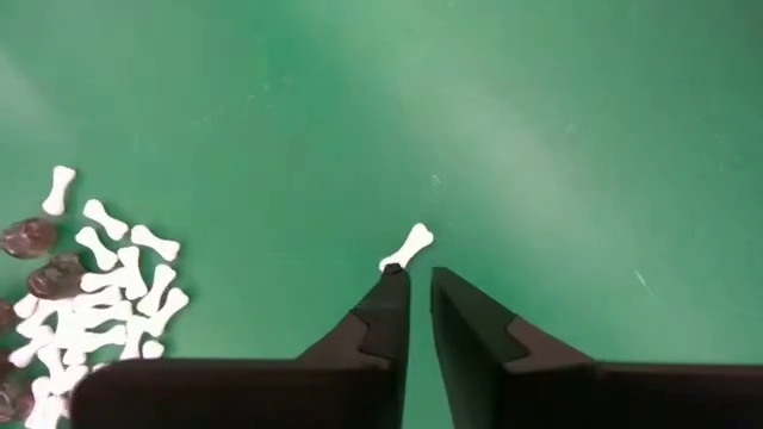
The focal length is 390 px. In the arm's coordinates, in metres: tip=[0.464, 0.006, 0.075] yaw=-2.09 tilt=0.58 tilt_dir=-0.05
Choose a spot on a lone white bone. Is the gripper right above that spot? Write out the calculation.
Lone white bone: at (408, 247)
Spot straight below the gripper: (447, 279)
Error right in the picture ≈ -0.016 m
Error up in the picture ≈ 0.014 m
Picture right, in the arm's axes = (cos(yaw), sin(yaw)) = (cos(-2.09), sin(-2.09)) = (-0.496, -0.868)
Picture up, in the arm's axes = (-sin(yaw), cos(yaw)) = (0.868, -0.496)
Move = error right × picture right + error up × picture up = -0.016 × (-0.496, -0.868) + 0.014 × (0.868, -0.496) = (0.020, 0.007) m
New position = tip + move = (0.464, 0.006) + (0.020, 0.007) = (0.484, 0.013) m
Distance to move = √(0.020² + 0.007²) = 0.021 m
Lined up (within 0.02 m)? 0.021 ≥ 0.02, so no
